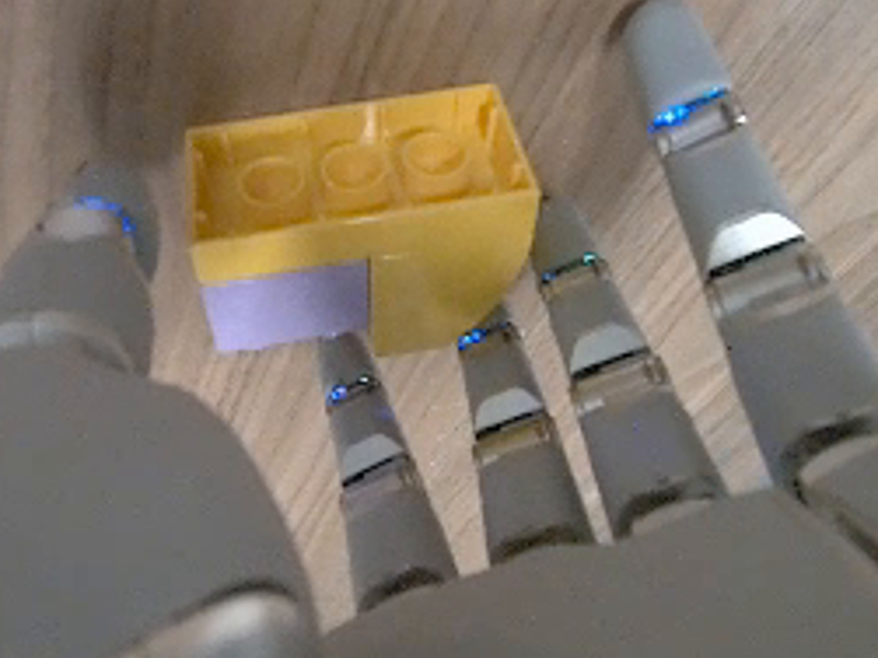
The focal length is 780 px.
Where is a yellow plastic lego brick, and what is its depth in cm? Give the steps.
Location: (390, 183)
Endpoints: (192, 254), (535, 205)
Apparent size = sqrt((535 - 192)**2 + (254 - 205)**2) = 346 px
Physical size ~ 6.1 cm
Depth = focal length * physical size / apparent size = 780 * 6.1 / 346 = 13.8 cm
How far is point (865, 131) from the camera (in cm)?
18.4
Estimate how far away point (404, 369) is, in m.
0.226
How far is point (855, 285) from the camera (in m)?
0.228
